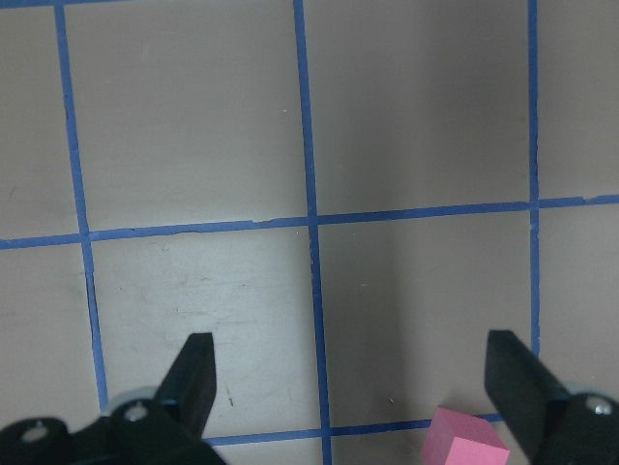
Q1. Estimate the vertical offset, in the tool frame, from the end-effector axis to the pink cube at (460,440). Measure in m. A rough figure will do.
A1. down: 0.22

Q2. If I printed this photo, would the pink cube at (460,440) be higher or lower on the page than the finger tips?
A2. lower

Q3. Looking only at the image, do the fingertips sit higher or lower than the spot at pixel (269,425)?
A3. higher

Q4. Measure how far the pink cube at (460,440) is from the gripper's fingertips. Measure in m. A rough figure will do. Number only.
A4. 0.35

